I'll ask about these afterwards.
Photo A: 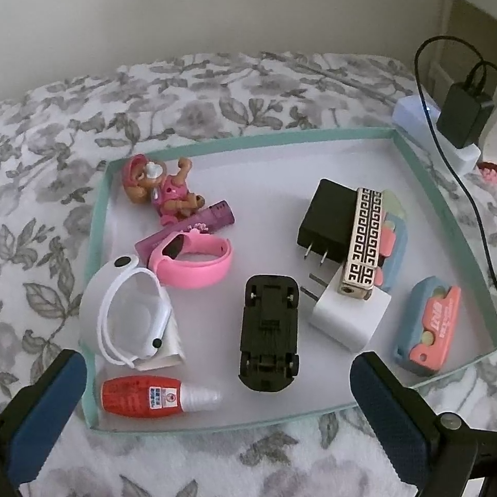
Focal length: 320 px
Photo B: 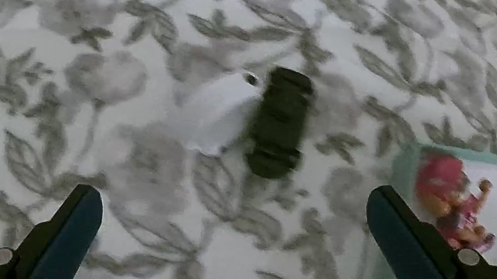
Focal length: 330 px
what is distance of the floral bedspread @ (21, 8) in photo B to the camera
The floral bedspread @ (21, 8) in photo B lies at roughly 24.7 centimeters from the camera.
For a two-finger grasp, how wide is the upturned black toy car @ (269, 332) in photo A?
The physical width of the upturned black toy car @ (269, 332) in photo A comes out to 3.5 centimeters.
